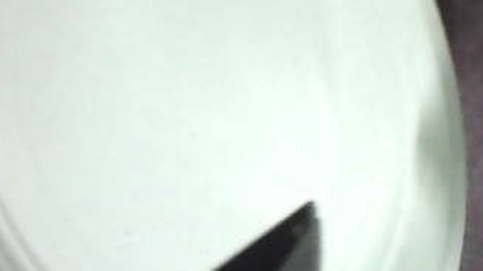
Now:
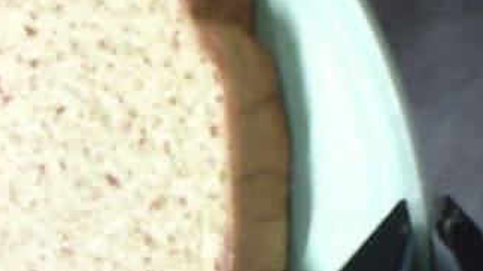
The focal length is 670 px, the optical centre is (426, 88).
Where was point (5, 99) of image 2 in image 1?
out of view
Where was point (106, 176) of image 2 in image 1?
out of view
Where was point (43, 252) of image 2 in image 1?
out of view
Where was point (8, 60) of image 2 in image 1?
out of view
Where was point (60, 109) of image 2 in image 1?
out of view
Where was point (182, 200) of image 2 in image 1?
out of view
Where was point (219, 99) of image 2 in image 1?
out of view
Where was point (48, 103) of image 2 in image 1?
out of view
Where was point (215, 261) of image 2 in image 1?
out of view
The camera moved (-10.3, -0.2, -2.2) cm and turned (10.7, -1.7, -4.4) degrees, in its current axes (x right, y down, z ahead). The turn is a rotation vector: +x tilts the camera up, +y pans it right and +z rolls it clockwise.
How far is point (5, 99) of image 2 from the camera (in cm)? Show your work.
Same point in image 1: out of view, so can't triangulate
Estimated depth ≈ 16.9 cm
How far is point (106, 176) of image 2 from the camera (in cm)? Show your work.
Same point in image 1: out of view, so can't triangulate
Estimated depth ≈ 16.2 cm
